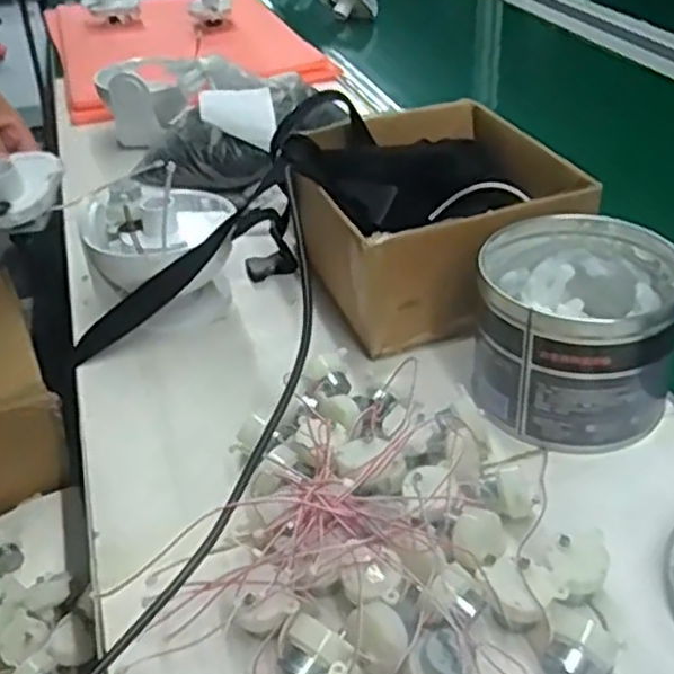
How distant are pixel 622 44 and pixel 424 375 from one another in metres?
0.89

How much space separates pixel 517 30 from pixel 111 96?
0.92 meters

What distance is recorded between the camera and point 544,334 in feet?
1.56

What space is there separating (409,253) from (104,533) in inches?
10.44

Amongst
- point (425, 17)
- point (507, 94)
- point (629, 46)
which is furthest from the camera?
point (425, 17)

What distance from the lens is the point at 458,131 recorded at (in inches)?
27.84

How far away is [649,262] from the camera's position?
1.747 feet

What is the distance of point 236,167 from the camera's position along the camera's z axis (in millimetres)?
787

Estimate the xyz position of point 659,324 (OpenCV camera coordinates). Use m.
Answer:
(0.188, -0.008, 0.460)

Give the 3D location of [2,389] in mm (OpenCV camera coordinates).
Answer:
(-279, 43, 670)

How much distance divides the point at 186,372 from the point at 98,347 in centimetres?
7.5

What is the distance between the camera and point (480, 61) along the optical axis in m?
1.59

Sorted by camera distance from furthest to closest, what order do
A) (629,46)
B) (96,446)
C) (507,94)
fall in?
(507,94)
(629,46)
(96,446)

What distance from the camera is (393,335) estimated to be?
0.59 metres

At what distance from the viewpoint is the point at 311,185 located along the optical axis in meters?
0.61

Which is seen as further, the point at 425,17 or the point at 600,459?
the point at 425,17

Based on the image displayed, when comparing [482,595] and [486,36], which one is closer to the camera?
[482,595]

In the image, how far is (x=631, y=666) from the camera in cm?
39.0

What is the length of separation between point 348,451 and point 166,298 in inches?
8.79

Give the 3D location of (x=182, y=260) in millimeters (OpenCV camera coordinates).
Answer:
(-116, -57, 593)

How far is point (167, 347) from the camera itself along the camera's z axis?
620 millimetres

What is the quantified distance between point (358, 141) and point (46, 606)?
44.1 centimetres
